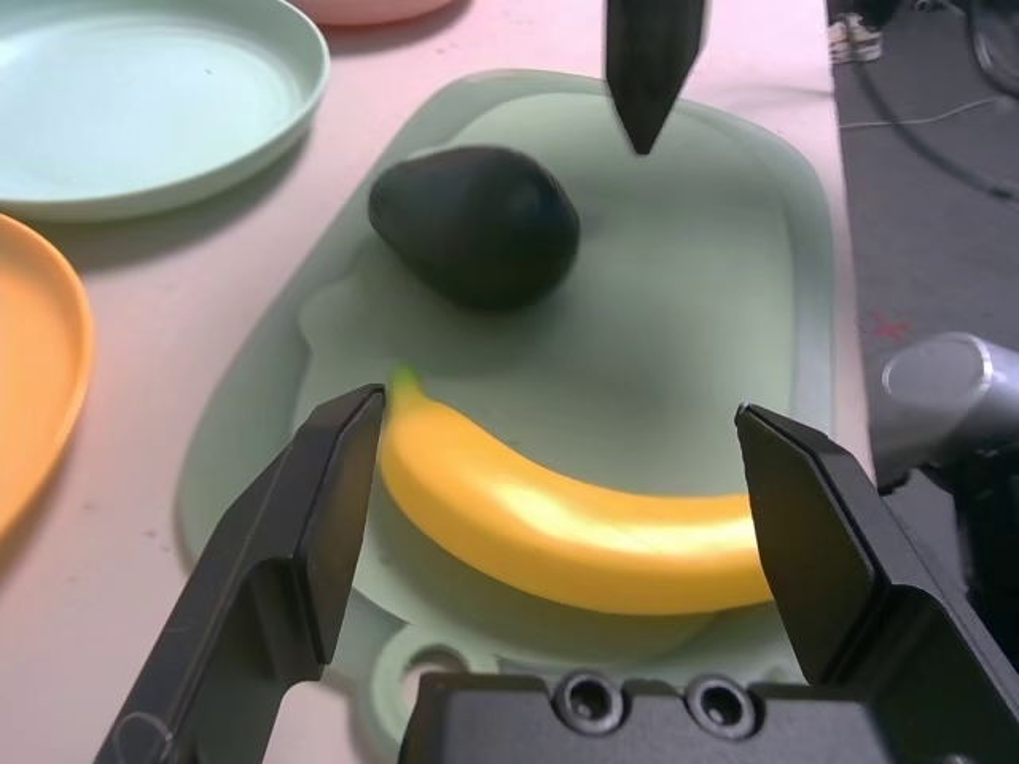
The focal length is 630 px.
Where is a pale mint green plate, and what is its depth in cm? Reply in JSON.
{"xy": [691, 311], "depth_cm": 26.6}
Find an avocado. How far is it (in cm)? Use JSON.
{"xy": [475, 218], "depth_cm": 22.5}
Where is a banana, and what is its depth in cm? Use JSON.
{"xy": [581, 545], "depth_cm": 17.7}
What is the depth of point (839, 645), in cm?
8.6
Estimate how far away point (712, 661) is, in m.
0.184
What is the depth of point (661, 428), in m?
0.231
